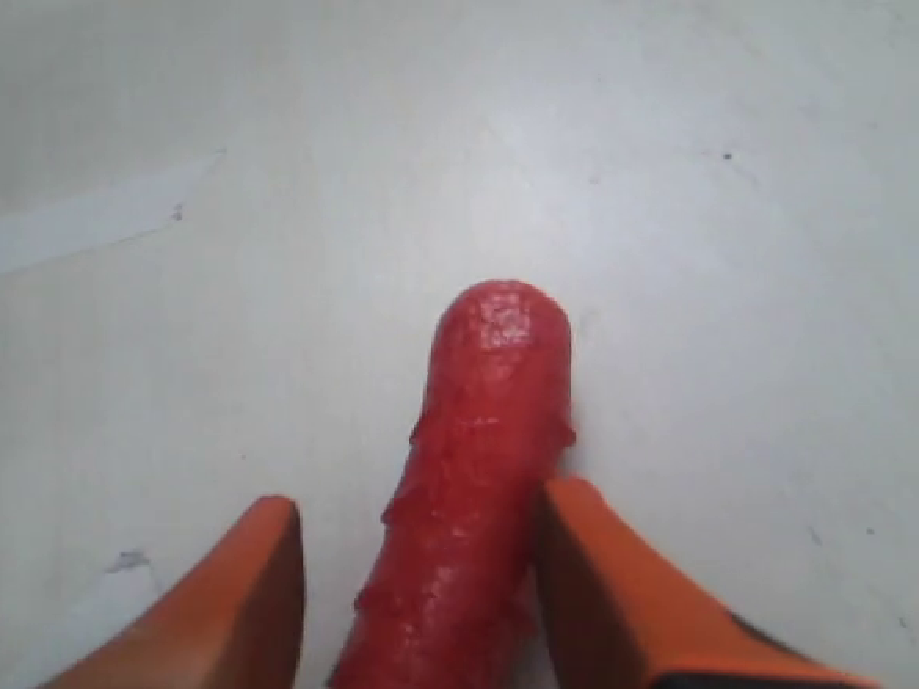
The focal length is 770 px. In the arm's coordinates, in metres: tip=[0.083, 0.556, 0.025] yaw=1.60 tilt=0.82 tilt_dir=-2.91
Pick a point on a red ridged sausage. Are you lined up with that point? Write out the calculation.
Red ridged sausage: pixel (466, 515)
Going straight down, the gripper lands at: (427, 556)
Error right in the picture ≈ 0.007 m
Error up in the picture ≈ 0.006 m
Picture right, in the arm's axes = (cos(yaw), sin(yaw)) = (cos(1.60), sin(1.60)) = (-0.029, 1.000)
Picture up, in the arm's axes = (-sin(yaw), cos(yaw)) = (-1.000, -0.029)
Move = error right × picture right + error up × picture up = 0.007 × (-0.029, 1.000) + 0.006 × (-1.000, -0.029) = (-0.006, 0.007) m
Target = tip + move = (0.083, 0.556) + (-0.006, 0.007) = (0.077, 0.563) m
Length of the move = √((-0.006)² + 0.007²) = 0.009 m
Lined up (within 0.02 m)? 0.009 < 0.02, so yes
